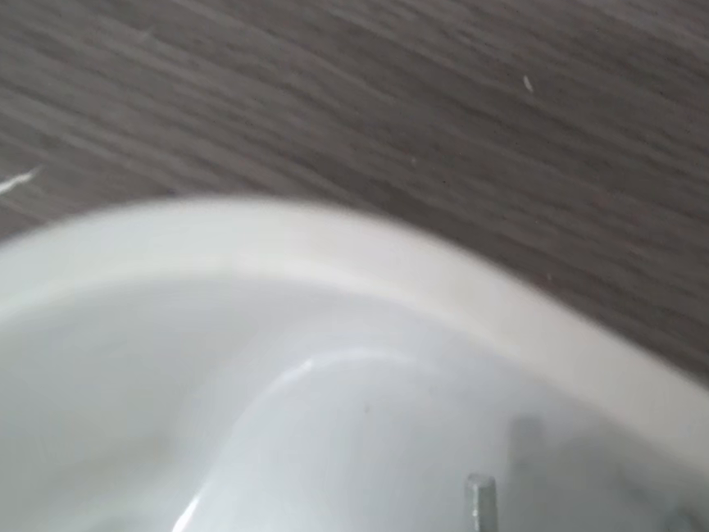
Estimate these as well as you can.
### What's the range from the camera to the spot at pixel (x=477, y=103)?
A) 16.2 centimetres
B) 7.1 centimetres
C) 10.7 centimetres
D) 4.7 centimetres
C) 10.7 centimetres

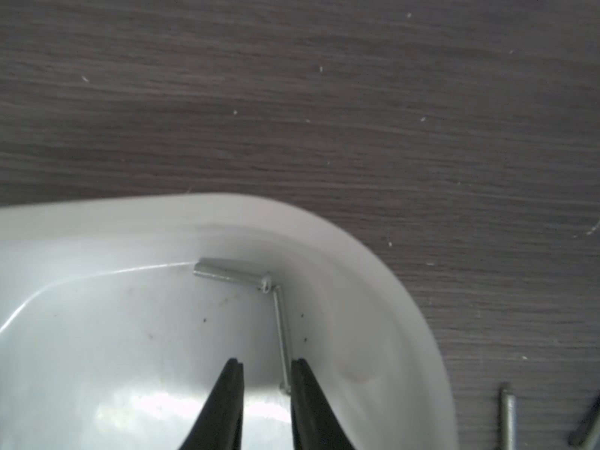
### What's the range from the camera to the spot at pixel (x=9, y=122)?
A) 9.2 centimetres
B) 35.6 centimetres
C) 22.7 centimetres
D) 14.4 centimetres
A) 9.2 centimetres

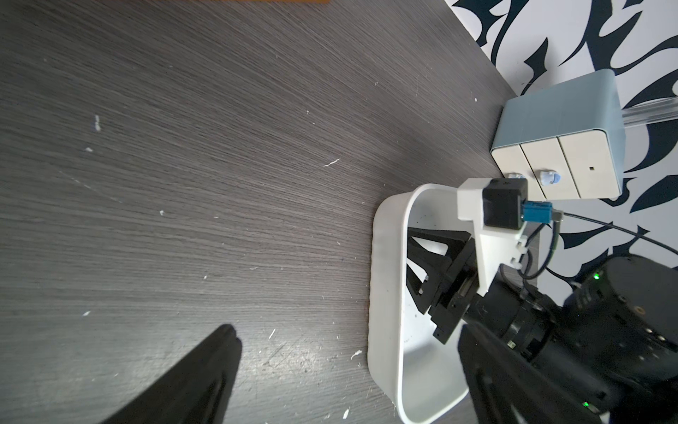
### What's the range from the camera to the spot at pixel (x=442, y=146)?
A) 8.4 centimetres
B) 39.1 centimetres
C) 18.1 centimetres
B) 39.1 centimetres

